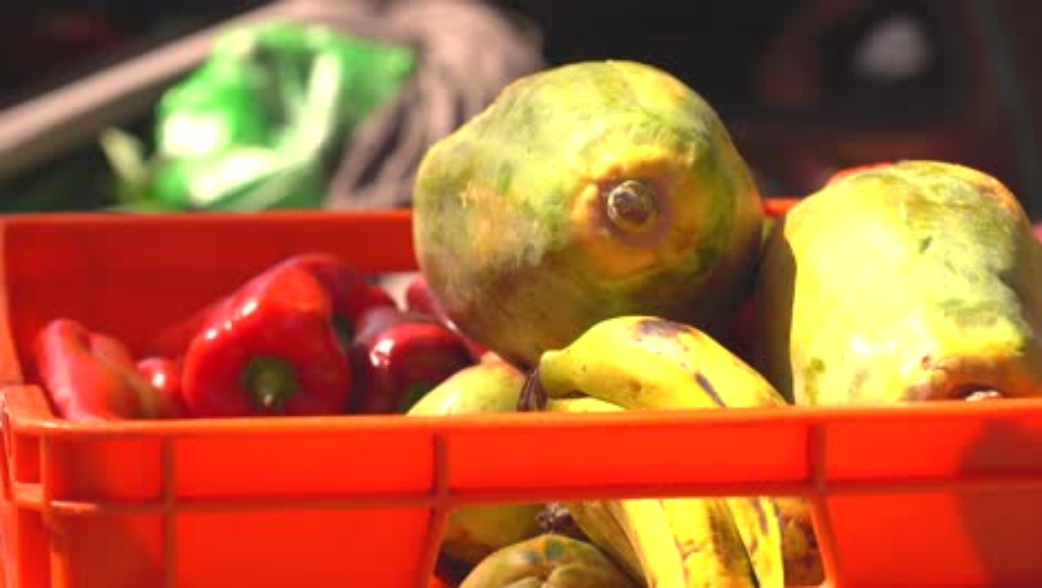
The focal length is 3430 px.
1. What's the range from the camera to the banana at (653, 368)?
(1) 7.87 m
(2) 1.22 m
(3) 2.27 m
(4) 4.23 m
2
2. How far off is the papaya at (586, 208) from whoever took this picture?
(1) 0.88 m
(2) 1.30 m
2
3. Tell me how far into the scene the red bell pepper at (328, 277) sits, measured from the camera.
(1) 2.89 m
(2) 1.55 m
2
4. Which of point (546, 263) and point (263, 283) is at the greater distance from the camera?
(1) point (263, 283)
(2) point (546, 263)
1
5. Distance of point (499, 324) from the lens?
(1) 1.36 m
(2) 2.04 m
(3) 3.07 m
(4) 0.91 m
1
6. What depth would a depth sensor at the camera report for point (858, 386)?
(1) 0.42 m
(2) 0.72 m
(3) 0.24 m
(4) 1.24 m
4
